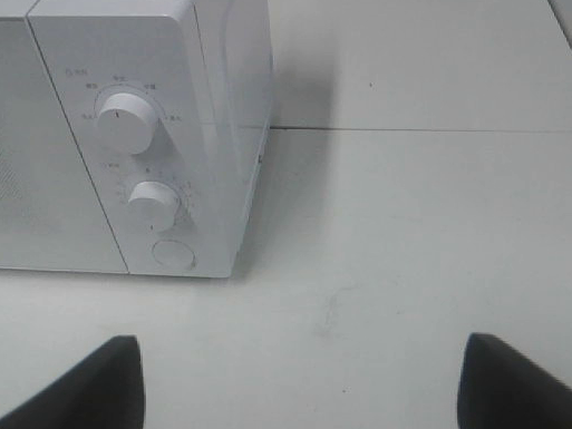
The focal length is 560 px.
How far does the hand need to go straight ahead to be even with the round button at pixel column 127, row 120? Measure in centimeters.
About 25.9 cm
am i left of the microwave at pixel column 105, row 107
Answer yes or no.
No
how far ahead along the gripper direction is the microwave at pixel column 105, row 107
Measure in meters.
About 0.260 m
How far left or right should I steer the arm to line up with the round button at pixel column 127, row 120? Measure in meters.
0.103 m left
